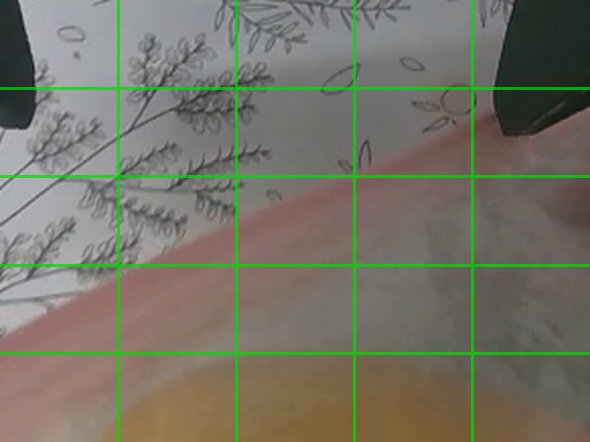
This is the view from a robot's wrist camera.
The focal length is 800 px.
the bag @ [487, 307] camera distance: 0.187 metres.
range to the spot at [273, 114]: 0.196 metres.
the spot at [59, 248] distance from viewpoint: 0.190 metres.
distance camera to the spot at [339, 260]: 0.190 metres.
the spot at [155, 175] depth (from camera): 0.193 metres.
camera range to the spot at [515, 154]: 0.195 metres.
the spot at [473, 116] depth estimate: 0.197 metres.
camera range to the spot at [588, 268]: 0.187 metres.
